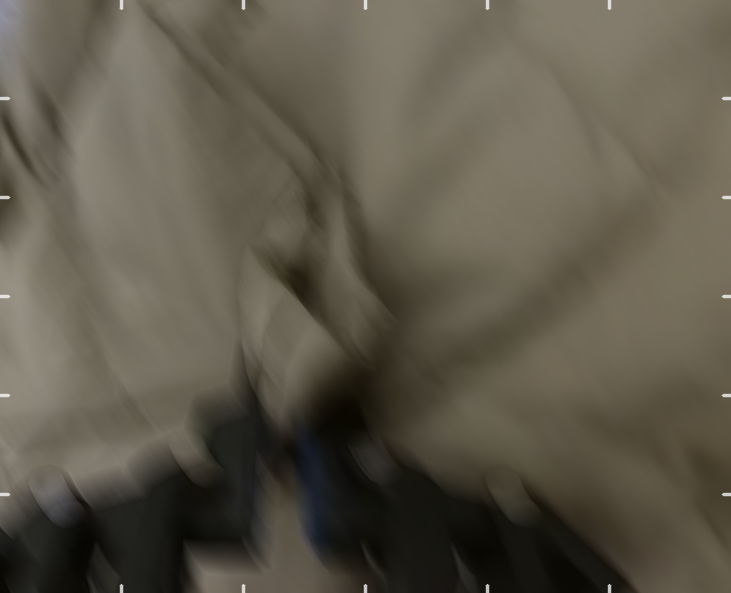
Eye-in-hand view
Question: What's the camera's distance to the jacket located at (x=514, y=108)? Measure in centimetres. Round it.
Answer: 9 cm

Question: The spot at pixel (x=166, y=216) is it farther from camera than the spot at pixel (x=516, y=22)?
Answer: Yes

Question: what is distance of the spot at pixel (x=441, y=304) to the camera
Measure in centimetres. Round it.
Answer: 9 cm

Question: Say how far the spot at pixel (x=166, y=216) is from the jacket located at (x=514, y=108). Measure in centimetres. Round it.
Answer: 9 cm

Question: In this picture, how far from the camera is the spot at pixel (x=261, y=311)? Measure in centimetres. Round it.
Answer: 10 cm

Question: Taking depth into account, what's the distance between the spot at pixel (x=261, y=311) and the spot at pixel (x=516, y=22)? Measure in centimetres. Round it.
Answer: 9 cm

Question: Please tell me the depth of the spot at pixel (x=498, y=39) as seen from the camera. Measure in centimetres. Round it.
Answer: 9 cm

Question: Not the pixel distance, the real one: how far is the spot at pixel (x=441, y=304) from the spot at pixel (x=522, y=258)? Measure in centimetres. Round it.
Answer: 2 cm

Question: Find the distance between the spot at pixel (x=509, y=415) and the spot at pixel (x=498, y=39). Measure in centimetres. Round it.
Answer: 8 cm

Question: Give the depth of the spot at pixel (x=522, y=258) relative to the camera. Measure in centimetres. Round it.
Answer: 8 cm

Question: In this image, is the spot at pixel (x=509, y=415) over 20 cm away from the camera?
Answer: No

